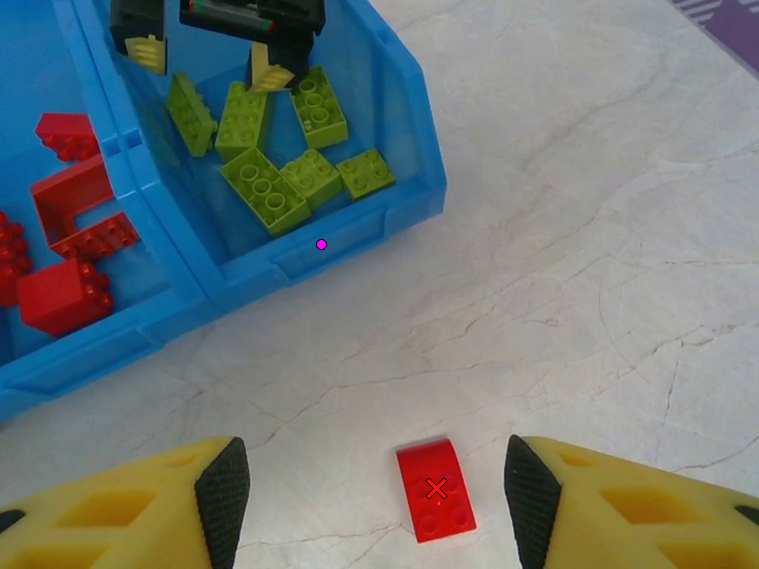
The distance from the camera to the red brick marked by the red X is 24.3 centimeters.
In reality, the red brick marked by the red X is 3.2 centimeters wide.
